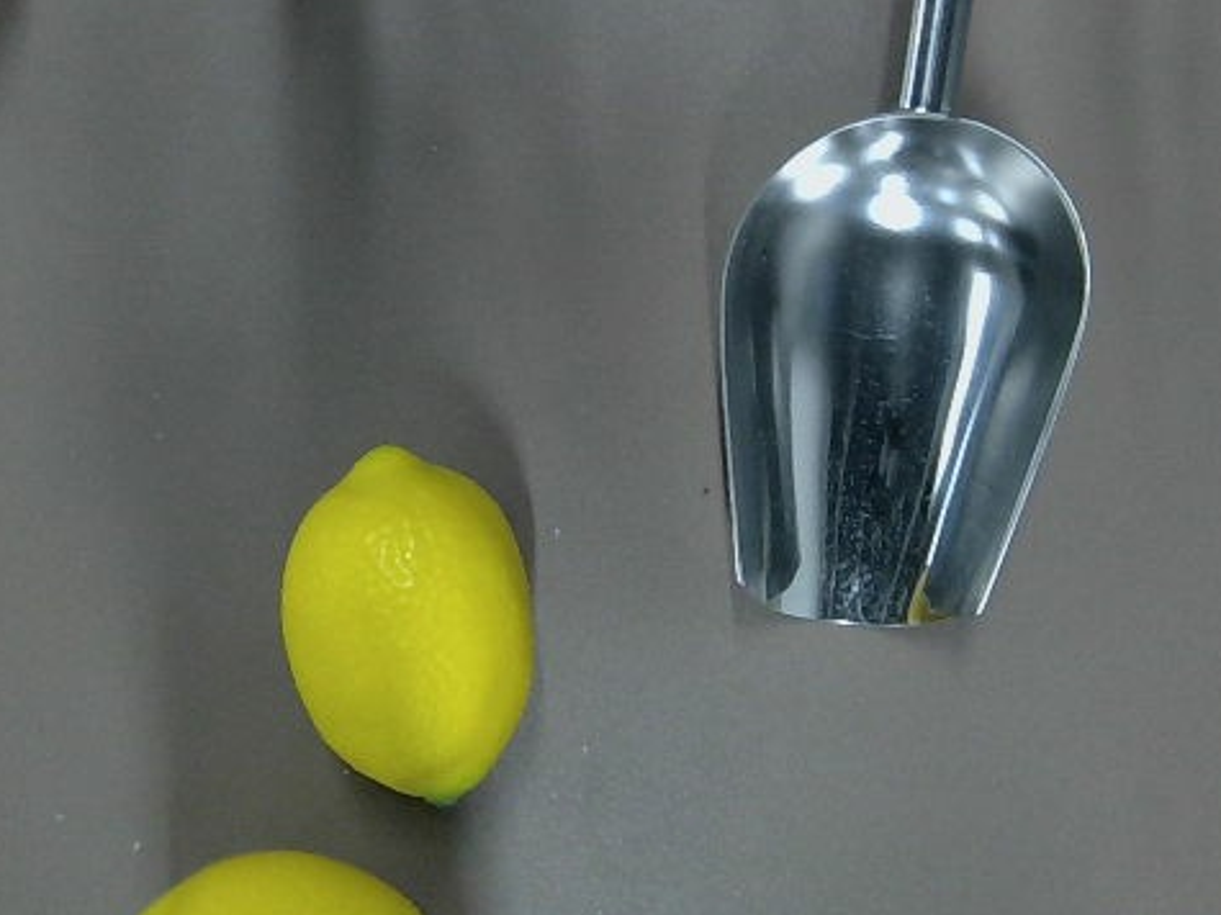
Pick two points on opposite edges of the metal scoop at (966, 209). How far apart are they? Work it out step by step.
Real span ≈ 8.1 cm
Opposite edges: (795, 155), (1089, 249)
Span in pixels = sqrt((1089 - 795)^2 + (249 - 155)^2) = 309 px
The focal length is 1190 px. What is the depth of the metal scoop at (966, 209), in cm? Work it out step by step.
Distance from the camera = focal length * real span / span in pixels = 1190 * 8.1 / 309 = 31.2 cm
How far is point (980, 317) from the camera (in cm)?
32.0
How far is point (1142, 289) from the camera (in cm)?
35.3
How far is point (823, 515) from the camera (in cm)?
33.3
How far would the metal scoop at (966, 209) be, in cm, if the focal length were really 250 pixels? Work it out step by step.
Distance from the camera = focal length * real span / span in pixels = 250 * 8.1 / 309 = 6.6 cm
